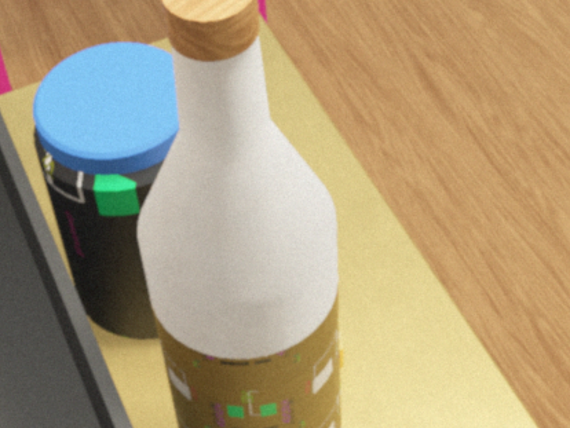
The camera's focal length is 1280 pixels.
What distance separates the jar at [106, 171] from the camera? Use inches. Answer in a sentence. Its depth is about 22.7 inches.
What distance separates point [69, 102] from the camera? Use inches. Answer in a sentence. Its depth is about 23.3 inches.
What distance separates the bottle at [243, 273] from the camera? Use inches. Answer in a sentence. Its depth is about 18.1 inches.
